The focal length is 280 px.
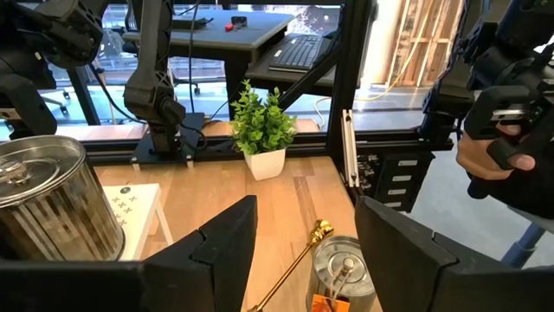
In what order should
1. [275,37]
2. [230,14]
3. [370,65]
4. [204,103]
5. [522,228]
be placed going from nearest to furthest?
[275,37] → [230,14] → [522,228] → [204,103] → [370,65]

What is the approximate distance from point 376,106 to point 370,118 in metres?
0.31

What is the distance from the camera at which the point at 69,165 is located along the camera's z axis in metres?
0.18

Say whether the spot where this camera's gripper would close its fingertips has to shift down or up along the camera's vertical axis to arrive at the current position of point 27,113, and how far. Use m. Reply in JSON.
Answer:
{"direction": "up", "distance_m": 0.058}

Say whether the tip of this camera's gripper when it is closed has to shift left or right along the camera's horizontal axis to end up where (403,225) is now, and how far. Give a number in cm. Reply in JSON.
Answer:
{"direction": "right", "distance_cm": 2.5}

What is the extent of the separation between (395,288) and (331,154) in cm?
54.9

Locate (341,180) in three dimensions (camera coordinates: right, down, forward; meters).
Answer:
(0.124, 0.044, 0.561)

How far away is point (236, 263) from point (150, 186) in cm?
25.3

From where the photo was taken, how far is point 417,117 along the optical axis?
9.017 feet

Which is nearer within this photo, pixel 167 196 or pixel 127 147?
pixel 167 196

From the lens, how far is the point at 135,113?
51.7 cm

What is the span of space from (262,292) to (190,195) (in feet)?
0.75

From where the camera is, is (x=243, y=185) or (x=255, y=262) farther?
(x=243, y=185)

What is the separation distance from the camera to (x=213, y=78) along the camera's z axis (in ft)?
10.23

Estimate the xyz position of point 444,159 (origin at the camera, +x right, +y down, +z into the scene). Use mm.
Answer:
(1260, 2, 2128)

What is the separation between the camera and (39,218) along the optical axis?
160 millimetres

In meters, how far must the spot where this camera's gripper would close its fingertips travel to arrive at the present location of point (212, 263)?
0.06

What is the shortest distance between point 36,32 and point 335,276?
16.62 inches

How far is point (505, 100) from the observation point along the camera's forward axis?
23.7 cm

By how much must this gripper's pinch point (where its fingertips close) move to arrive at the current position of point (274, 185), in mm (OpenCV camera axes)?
(-19, 31, 430)

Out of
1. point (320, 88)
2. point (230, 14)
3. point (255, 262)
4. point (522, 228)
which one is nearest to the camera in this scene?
point (255, 262)

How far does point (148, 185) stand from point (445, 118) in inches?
23.84

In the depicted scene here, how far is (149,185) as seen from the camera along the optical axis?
29.6 cm

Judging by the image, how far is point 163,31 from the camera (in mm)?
487

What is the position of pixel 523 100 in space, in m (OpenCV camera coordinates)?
(0.210, -0.050, 0.239)

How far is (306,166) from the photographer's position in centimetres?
59.4
